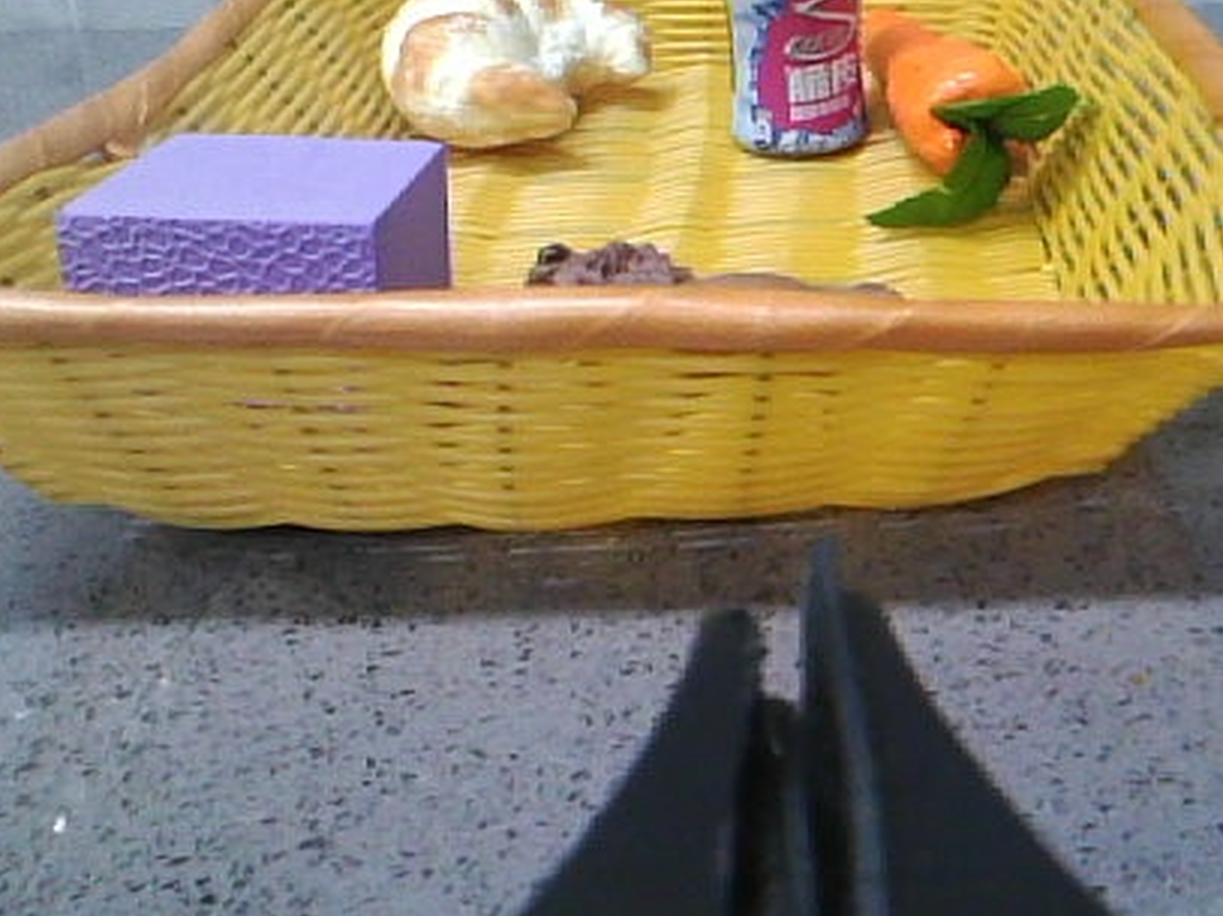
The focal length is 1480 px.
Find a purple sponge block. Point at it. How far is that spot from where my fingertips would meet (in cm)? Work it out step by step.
Where the fingertips would meet: pixel (803, 716), depth: about 11.7 cm
Purple sponge block: pixel (217, 211), depth: about 28.2 cm
Ahead = object depth - fingertip depth = 28.2 - 11.7 = 16.5 cm
Right of the fingertips: about -10.7 cm
Down from the fingertips: about -5.1 cm
Total distance = sqrt(ahead^2 + right^2 + down^2) = sqrt(16.5^2 + (-10.7)^2 + (-5.1)^2) = 20.3 cm
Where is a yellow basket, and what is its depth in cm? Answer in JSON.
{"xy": [1053, 328], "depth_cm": 24.5}
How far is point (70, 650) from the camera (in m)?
0.278
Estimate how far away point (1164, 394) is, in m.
0.268
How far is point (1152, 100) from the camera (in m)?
0.388
